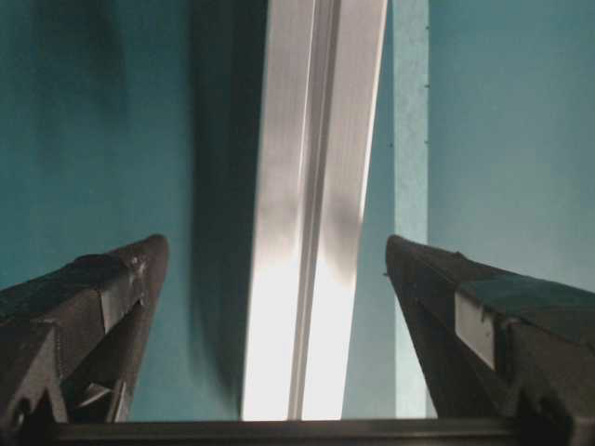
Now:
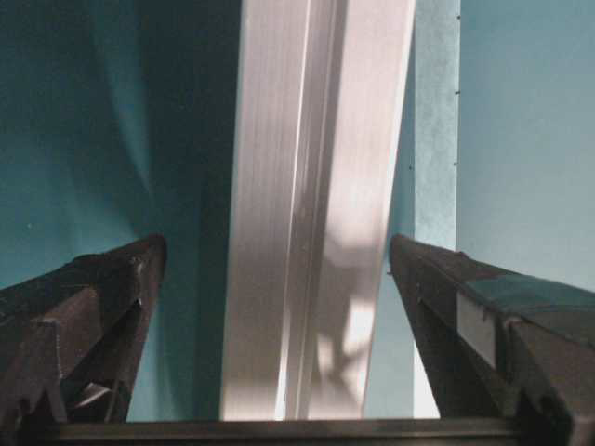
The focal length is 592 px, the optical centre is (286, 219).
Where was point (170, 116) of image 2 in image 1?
[202, 105]
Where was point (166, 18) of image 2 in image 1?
[200, 28]
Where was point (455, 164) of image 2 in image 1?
[426, 143]
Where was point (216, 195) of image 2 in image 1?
[237, 167]
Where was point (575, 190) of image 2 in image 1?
[521, 164]
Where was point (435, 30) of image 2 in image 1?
[409, 37]
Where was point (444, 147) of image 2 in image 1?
[417, 129]
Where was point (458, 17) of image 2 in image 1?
[427, 27]
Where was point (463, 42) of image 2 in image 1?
[431, 47]
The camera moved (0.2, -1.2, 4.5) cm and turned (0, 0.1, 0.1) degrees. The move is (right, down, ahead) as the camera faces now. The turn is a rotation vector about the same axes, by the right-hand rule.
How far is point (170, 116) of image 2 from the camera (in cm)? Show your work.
Same point in image 1: (202, 105)
Lens distortion: small
With the camera's turn undone = (202, 105) rotated by (0, -0.1, -0.1) degrees = (201, 105)
Parallax in x = 201 - 170 = 31 px
Pixels from centre = 201 - 286 = -85 px
Depth = (focal length * move right - pixels from centre * move ahead) / parallax = (592 * 0.2 - (-85) * 4.5) / 31 = (118.4 - (-382.5)) / 31 = 500.9 / 31 = 16.2 cm
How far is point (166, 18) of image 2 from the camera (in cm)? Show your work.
Same point in image 1: (200, 28)
Lens distortion: small
With the camera's turn undone = (200, 28) rotated by (0, -0.1, -0.1) degrees = (199, 28)
Parallax in x = 199 - 166 = 33 px
Pixels from centre = 199 - 286 = -87 px
Depth = (focal length * move right - pixels from centre * move ahead) / parallax = (592 * 0.2 - (-87) * 4.5) / 33 = (118.4 - (-391.5)) / 33 = 509.9 / 33 = 15.5 cm
